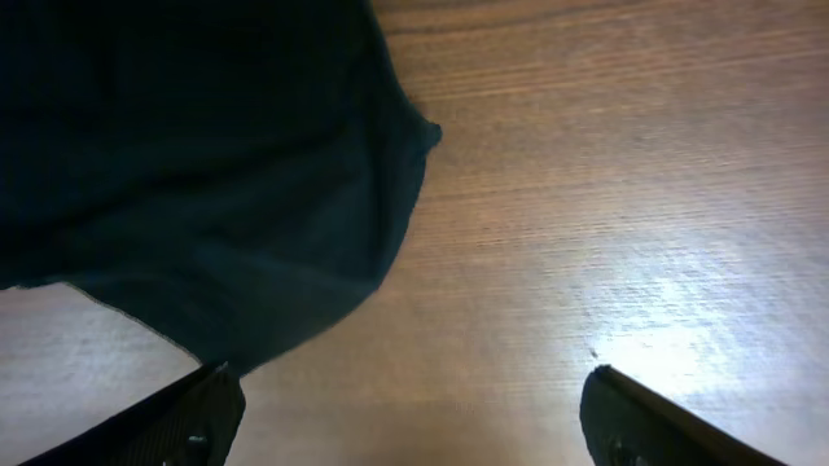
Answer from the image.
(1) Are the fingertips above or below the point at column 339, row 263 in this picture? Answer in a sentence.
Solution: The fingertips appear below the point at column 339, row 263 in the picture.
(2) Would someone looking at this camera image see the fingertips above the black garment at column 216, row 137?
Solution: No.
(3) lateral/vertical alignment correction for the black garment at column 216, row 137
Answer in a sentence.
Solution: Shift it 93 mm to the left and 29 mm up.
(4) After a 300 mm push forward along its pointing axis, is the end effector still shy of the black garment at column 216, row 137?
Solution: No.
